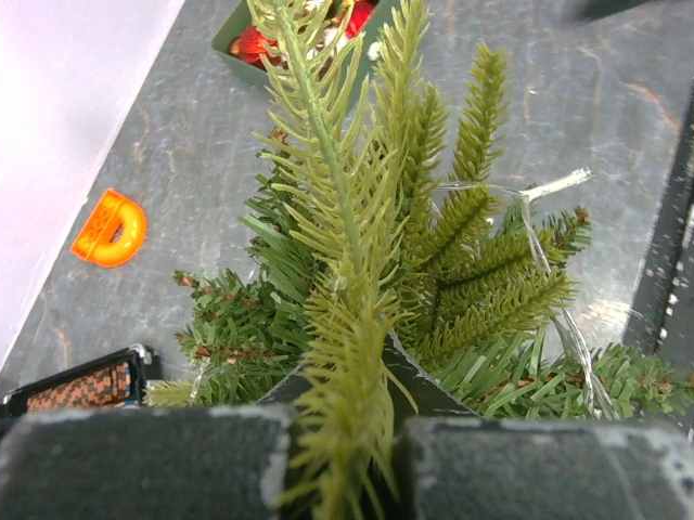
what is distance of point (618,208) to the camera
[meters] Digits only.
0.452
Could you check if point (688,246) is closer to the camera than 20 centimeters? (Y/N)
N
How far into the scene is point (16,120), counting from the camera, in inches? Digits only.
23.3
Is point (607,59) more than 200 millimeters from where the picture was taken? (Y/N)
Y
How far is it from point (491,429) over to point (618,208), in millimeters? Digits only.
498
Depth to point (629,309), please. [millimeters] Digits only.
426
